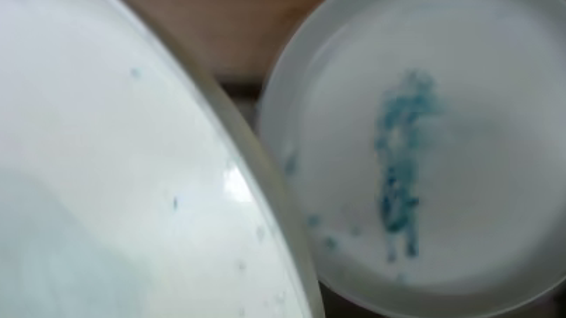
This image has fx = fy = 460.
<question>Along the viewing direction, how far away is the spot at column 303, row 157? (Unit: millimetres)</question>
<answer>approximately 269 mm</answer>
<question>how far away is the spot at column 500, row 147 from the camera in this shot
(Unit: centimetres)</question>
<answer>approximately 24.2 cm</answer>
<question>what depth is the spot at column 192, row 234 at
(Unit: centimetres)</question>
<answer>approximately 10.6 cm</answer>
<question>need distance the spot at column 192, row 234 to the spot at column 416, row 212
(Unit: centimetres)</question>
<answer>approximately 17.5 cm</answer>
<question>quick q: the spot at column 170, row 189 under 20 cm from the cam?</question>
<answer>yes</answer>
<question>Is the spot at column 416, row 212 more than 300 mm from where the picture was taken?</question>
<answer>no</answer>
